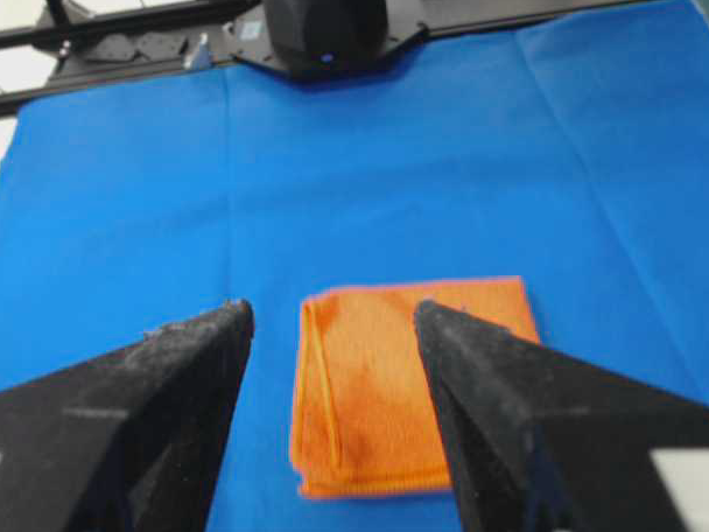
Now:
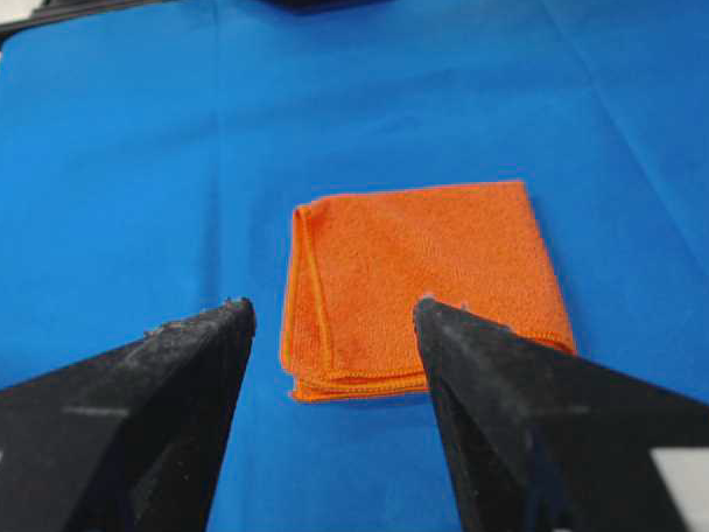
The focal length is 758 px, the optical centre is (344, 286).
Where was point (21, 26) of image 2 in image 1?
[36, 94]
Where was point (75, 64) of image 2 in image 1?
[90, 136]
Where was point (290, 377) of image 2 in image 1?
[300, 475]
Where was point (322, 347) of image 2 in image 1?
[330, 443]
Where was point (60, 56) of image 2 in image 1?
[76, 127]
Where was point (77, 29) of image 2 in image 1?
[92, 99]
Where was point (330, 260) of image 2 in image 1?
[338, 354]
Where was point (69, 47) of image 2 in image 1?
[85, 117]
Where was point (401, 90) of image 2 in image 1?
[406, 176]
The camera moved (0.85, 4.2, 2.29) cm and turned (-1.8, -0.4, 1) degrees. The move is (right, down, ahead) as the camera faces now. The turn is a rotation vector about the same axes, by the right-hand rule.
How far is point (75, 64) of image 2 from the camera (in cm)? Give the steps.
Same point in image 1: (90, 136)
Lens distortion: small
Without the rotation = (90, 136) rotated by (1.8, 0.4, -1) degrees = (91, 116)
Parallax in y = 116 − 64 = 52 px
Pixels from centre = 116 − 286 = -170 px
Depth = (focal length × move down − pixels from centre × move ahead) / parallax = (758 × 4.2 − (-170) × 2.29) / 52 = (3183.6 − (-389.3)) / 52 = 3572.9 / 52 = 68.7 cm
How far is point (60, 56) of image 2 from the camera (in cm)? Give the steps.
Same point in image 1: (76, 127)
Lens distortion: small
Without the rotation = (76, 127) rotated by (1.8, 0.4, -1) degrees = (77, 107)
Parallax in y = 107 − 56 = 51 px
Pixels from centre = 107 − 286 = -179 px
Depth = (focal length × move down − pixels from centre × move ahead) / parallax = (758 × 4.2 − (-179) × 2.29) / 51 = (3183.6 − (-409.91)) / 51 = 3593.51 / 51 = 70.5 cm
